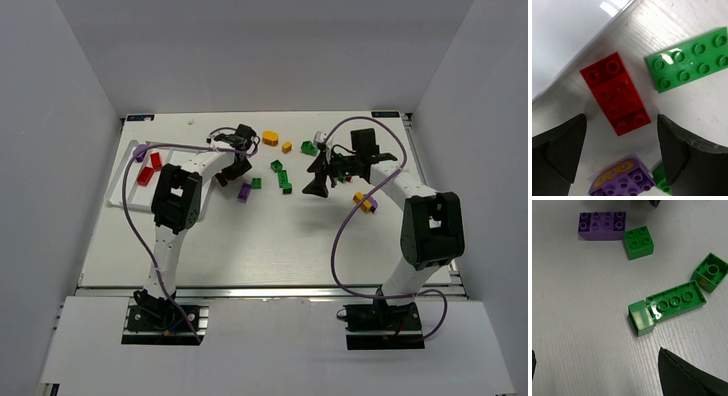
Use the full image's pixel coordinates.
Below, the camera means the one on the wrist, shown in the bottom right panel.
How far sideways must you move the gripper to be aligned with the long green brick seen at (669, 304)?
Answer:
right: 0.082m
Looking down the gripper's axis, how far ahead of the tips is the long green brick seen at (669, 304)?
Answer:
0.115m
